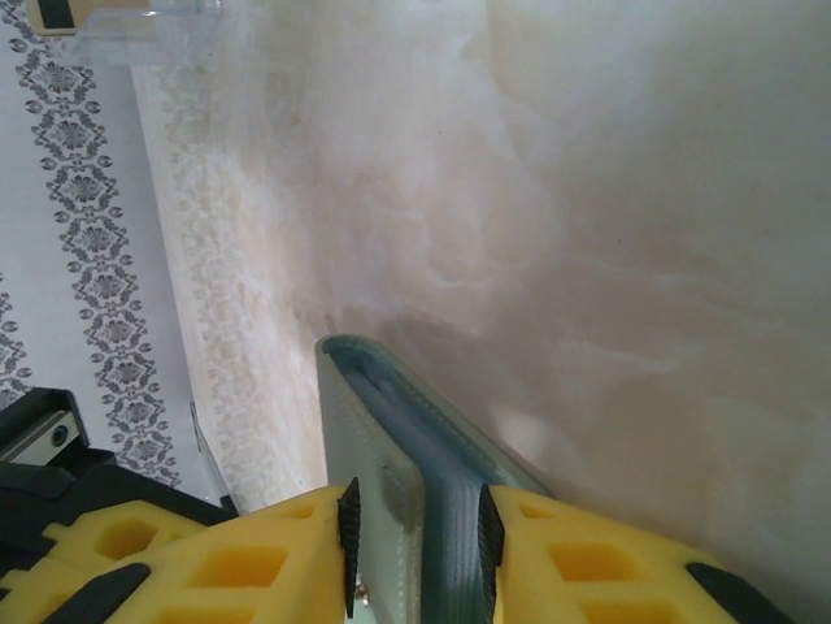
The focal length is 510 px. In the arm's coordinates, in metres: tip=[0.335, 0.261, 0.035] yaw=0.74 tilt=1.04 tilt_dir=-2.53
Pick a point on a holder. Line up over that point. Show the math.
Holder: at (383, 423)
Spot straight below the gripper: (437, 503)
Offset right in the picture ≈ -0.026 m
Offset up in the picture ≈ 0.004 m
Picture right, in the arm's axes = (cos(yaw), sin(yaw)) = (cos(0.74), sin(0.74)) = (0.738, 0.674)
Picture up, in the arm's axes = (-sin(yaw), cos(yaw)) = (-0.674, 0.738)
Move = offset right × picture right + offset up × picture up = -0.026 × (0.738, 0.674) + 0.004 × (-0.674, 0.738) = (-0.022, -0.015) m
Target = tip + move = (0.335, 0.261) + (-0.022, -0.015) = (0.313, 0.246) m
Length of the move = √((-0.022)² + (-0.015)²) = 0.027 m
Lined up already (within 0.02 m)? 0.027 ≥ 0.02, so no
